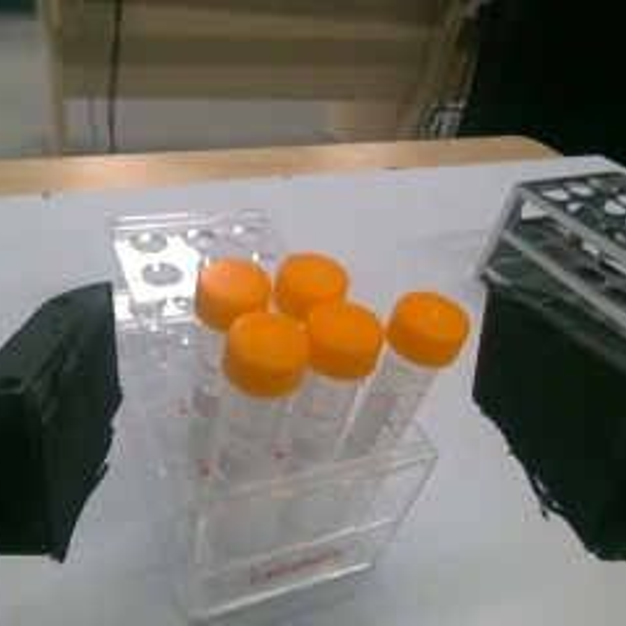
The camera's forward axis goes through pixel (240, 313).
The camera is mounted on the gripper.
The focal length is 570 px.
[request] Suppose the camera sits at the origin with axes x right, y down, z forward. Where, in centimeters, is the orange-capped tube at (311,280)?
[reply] (2.0, -0.9, 16.1)
